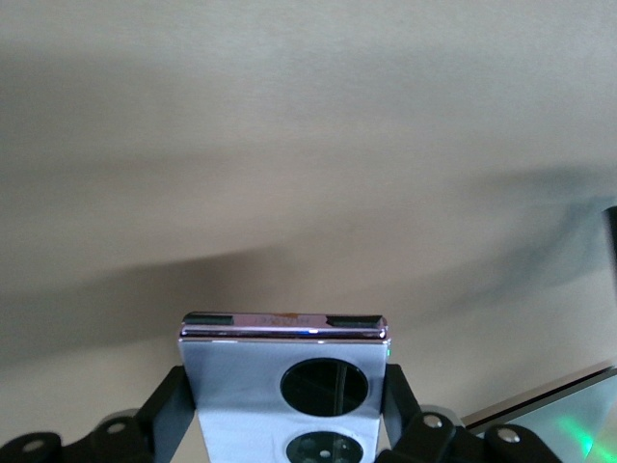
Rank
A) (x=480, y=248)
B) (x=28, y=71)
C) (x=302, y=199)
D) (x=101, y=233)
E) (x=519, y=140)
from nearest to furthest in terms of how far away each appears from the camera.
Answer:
(x=28, y=71)
(x=101, y=233)
(x=302, y=199)
(x=519, y=140)
(x=480, y=248)

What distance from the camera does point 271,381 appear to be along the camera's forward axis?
5.34 inches

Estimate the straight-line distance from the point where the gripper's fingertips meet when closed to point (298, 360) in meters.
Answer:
0.04

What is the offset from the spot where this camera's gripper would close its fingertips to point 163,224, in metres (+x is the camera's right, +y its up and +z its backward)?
(-0.063, 0.068, -0.020)

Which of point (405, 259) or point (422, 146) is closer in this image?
point (422, 146)

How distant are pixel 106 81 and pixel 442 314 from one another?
0.27 meters

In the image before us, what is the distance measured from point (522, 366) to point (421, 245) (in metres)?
0.23

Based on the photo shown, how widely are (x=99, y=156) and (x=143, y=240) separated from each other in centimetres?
4.4

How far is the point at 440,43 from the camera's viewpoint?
203 mm

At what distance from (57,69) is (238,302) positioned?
0.14 metres

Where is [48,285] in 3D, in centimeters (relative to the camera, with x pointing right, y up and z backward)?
(-12.4, -2.3, -17.5)

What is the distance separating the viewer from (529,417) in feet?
1.34

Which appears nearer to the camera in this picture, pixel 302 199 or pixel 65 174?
pixel 65 174

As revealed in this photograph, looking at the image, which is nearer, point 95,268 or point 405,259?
point 95,268

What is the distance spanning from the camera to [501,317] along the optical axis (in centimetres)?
33.3

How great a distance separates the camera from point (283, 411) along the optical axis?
143mm

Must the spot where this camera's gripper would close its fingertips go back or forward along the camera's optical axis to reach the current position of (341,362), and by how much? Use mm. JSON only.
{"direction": "back", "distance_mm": 35}

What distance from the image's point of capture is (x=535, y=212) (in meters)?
0.29

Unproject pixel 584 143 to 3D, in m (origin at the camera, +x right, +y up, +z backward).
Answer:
(0.206, 0.070, -0.280)

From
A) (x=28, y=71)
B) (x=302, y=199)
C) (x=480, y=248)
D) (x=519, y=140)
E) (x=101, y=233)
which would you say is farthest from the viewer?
(x=480, y=248)

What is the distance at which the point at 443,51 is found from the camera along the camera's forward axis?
206 millimetres

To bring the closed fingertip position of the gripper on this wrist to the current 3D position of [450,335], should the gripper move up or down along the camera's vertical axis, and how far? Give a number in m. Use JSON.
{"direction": "down", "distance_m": 0.022}

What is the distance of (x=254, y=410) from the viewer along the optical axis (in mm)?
144

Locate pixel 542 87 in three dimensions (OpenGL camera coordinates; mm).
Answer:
(152, 98, -244)

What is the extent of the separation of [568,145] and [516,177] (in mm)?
50

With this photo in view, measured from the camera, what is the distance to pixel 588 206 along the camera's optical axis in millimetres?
315

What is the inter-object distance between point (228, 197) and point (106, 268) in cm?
6.9
